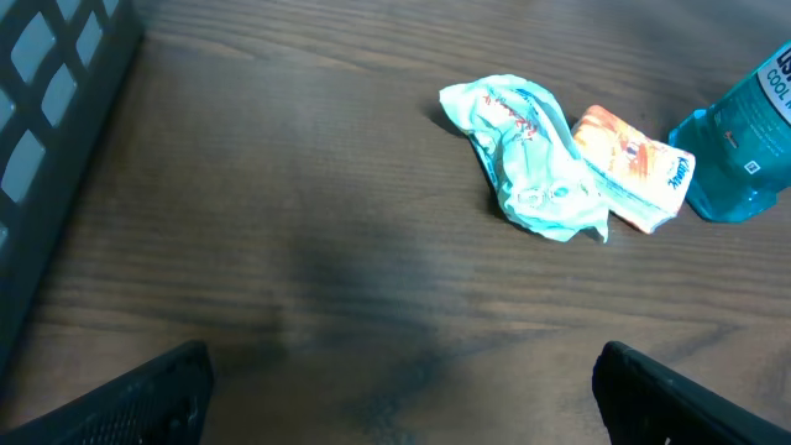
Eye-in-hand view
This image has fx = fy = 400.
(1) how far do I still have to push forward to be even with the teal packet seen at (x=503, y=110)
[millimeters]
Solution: 159 millimeters.
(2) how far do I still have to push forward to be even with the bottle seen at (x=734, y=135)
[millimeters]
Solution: 167 millimeters.
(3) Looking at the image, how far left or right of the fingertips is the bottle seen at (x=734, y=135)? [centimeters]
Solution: Right: 20.3 centimeters.
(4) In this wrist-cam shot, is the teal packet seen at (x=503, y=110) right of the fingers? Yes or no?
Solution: Yes.
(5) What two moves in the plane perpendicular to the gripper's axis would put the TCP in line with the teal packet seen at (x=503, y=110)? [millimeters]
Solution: Right: 60 millimeters; up: 30 millimeters.
